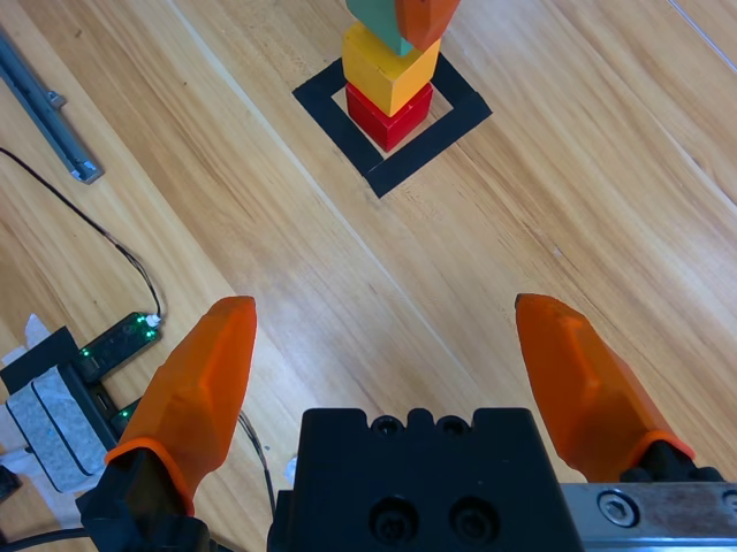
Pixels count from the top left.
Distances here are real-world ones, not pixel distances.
Q: need distance the spot at pixel (529, 90) to the spot at pixel (100, 314)
Tell me briefly.
A: They're about 34.2 cm apart.
Q: Distance from the spot at pixel (378, 192) to the spot at pixel (488, 201)? Tell me briefly.
A: Somewhere around 7.7 cm.
Q: Is the spot at pixel (100, 314) less than 44 cm away from where the picture was taken?
A: yes
Q: What is the distance between the camera and the spot at pixel (529, 90)? Tell me briefly.
A: 32.1 cm or so.
